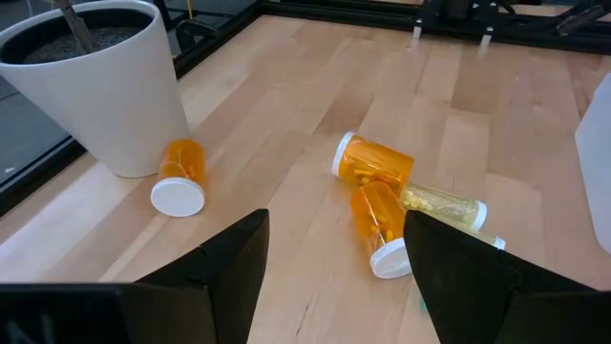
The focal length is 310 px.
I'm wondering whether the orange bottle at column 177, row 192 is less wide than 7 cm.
yep
